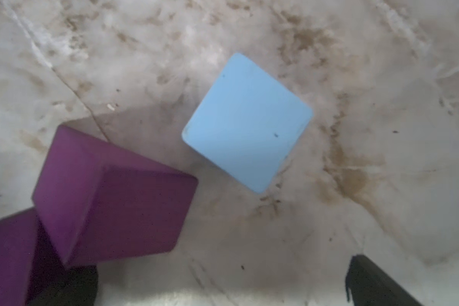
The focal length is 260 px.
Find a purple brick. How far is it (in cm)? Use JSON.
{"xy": [110, 199], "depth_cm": 8.1}
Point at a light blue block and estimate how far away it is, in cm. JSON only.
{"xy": [248, 122], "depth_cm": 7.7}
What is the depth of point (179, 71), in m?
0.103
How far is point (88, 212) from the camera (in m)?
0.077
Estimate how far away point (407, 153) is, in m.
0.113
